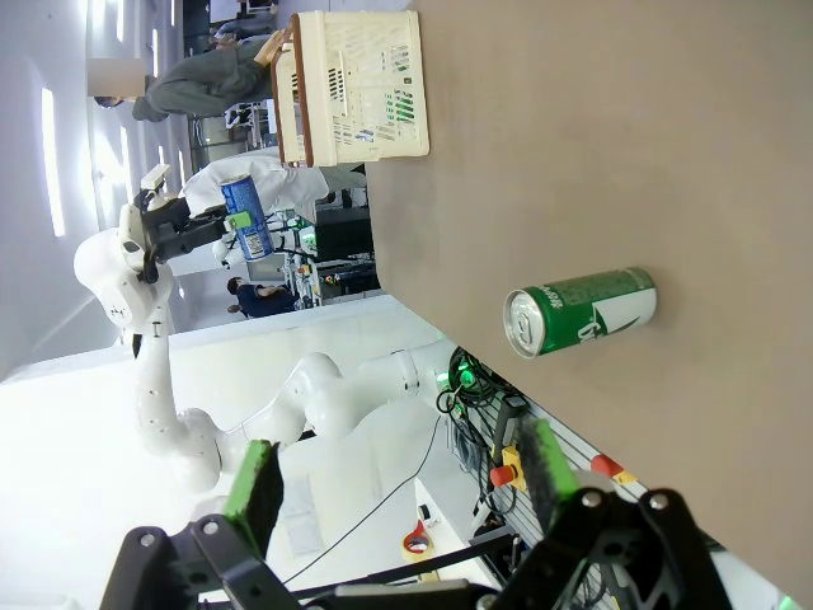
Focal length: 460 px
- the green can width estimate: 4.8 centimetres
